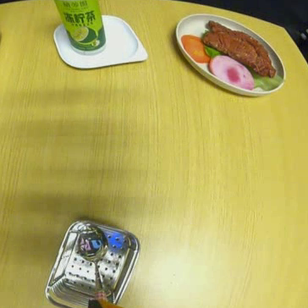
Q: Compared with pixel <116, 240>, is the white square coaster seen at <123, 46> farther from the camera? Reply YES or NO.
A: YES.
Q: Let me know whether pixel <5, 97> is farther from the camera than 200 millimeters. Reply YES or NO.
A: YES.
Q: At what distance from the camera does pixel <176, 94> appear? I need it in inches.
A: That's 17.3 inches.
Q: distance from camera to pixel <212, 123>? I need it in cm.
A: 42.7 centimeters.
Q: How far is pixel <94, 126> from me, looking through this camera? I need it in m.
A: 0.400 meters from the camera.
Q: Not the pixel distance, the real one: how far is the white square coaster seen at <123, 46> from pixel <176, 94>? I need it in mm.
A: Looks like 129 millimeters.
